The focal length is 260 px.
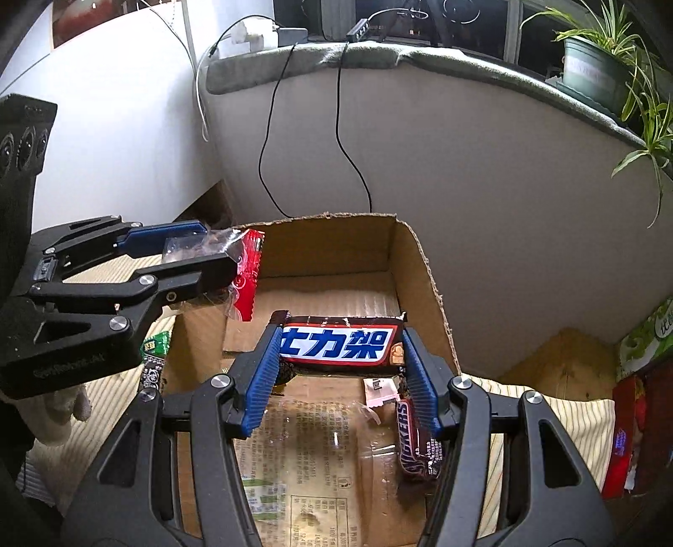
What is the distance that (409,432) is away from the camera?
12.5 cm

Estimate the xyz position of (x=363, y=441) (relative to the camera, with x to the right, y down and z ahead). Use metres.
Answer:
(0.015, 0.108, 0.132)

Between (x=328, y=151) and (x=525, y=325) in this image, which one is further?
(x=525, y=325)

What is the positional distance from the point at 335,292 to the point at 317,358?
0.410 feet

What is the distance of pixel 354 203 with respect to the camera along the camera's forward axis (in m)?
0.496

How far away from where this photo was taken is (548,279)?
388 mm

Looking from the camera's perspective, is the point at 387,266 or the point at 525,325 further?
the point at 525,325

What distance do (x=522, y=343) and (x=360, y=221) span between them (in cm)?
63.1

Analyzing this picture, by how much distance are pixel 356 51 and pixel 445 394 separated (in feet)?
1.335

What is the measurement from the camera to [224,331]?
208 mm

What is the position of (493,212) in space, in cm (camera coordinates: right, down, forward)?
(25.5, -8.8, 36.8)

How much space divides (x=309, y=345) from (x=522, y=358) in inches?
29.98

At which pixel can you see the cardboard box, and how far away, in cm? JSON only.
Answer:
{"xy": [421, 274], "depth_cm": 17.6}

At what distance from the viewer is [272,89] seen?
0.378 m

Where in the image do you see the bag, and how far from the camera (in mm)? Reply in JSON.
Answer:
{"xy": [248, 269], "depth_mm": 139}

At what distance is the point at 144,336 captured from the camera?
7.2 centimetres

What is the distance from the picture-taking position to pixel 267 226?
20.9 centimetres

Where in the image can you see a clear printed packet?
(311, 455)

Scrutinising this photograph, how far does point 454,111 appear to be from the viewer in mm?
289

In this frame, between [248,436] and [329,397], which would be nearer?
[248,436]
